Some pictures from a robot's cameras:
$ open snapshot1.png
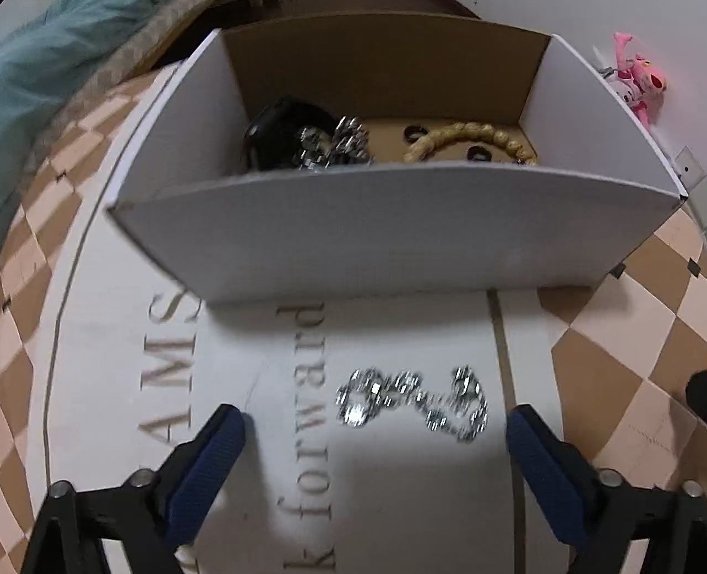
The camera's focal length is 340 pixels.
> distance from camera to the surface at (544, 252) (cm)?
It's roughly 10.5 centimetres from the lens.
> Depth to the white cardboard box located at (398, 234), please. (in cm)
Approximately 9.4 centimetres.
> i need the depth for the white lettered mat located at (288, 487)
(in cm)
10.3 centimetres.
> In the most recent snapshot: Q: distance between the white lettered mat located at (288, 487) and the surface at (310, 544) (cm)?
Around 2.3 centimetres.
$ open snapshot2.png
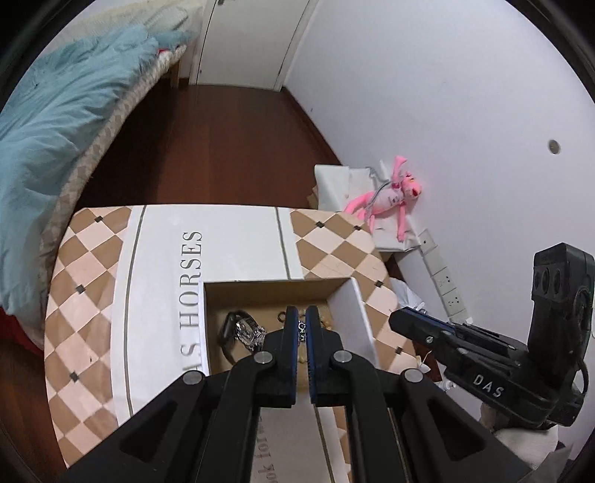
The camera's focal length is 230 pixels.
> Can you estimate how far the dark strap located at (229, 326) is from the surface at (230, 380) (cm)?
Approximately 17.8 centimetres.
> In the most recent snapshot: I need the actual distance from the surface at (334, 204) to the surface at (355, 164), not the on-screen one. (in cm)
I'd say 45.7 centimetres.
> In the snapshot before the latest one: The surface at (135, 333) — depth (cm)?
That's 13.2 centimetres.
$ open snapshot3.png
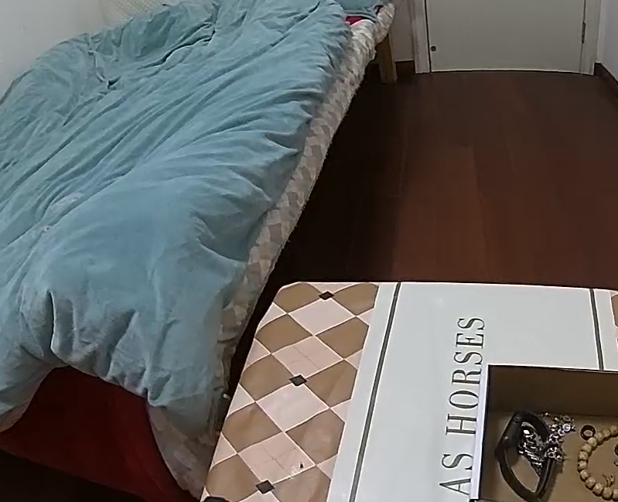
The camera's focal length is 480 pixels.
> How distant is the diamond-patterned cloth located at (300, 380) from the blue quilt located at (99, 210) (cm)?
They're about 31.7 centimetres apart.
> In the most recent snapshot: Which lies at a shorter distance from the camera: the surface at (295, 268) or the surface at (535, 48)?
The surface at (295, 268), it seems.
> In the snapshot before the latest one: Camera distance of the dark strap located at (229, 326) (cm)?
23.0 centimetres, roughly.
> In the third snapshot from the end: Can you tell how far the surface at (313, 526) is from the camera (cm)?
About 9.7 centimetres.
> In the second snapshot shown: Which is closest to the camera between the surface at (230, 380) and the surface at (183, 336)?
Pretty sure it's the surface at (230, 380).
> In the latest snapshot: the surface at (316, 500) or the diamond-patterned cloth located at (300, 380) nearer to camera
Going with the surface at (316, 500).
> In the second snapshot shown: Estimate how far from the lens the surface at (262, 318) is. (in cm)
I'd say 27.8 centimetres.
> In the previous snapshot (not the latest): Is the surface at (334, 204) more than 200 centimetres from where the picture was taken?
no
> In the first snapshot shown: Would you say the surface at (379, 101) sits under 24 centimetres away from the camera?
yes
